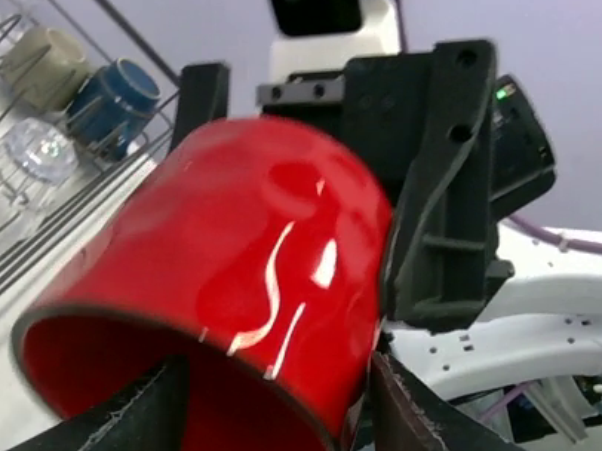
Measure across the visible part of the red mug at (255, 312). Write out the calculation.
Actual size ~ 7.7 cm
Endpoints: (107, 224), (363, 376)
Apparent size = sqrt((363 - 107)**2 + (376 - 224)**2) = 298 px
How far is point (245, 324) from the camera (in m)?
0.12
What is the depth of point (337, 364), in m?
0.14
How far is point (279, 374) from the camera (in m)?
0.12
